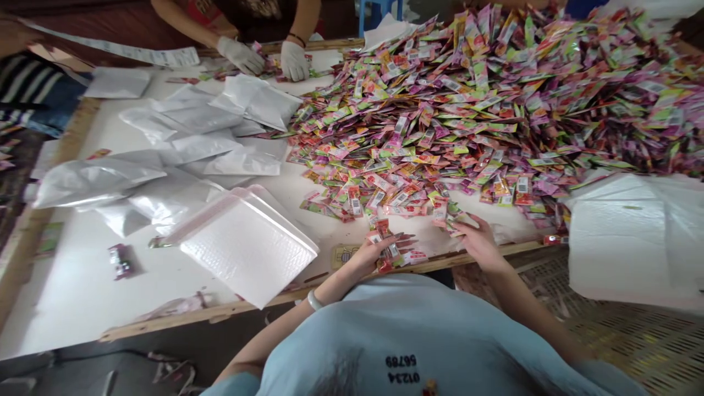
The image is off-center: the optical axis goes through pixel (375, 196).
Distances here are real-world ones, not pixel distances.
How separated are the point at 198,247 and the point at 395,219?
43.9cm

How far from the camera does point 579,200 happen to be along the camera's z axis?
40.0 cm

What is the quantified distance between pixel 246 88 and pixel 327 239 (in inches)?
23.59

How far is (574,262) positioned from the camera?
40.7cm

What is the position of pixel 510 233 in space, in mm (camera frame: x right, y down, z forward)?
(348, 128, 452)

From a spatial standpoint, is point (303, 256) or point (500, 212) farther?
point (500, 212)

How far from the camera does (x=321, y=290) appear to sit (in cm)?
30.2

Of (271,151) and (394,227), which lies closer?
(394,227)

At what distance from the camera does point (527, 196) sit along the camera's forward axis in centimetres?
43.8

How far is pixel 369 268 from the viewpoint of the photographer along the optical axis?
1.108ft

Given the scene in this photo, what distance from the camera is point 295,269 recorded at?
34.5cm

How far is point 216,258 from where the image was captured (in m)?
0.36

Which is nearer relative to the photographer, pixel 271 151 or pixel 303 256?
pixel 303 256

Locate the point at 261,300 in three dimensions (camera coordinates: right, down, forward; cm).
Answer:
(-21.9, 26.4, 33.5)

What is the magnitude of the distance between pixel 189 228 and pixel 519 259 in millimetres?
908

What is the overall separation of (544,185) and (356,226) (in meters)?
0.50

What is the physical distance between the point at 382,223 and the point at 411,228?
0.418ft

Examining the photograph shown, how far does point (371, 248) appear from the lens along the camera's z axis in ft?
1.08

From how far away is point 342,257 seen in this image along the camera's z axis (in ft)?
1.36

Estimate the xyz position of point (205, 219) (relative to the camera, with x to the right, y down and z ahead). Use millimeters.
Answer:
(-373, 66, 383)

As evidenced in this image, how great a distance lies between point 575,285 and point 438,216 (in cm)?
37.3
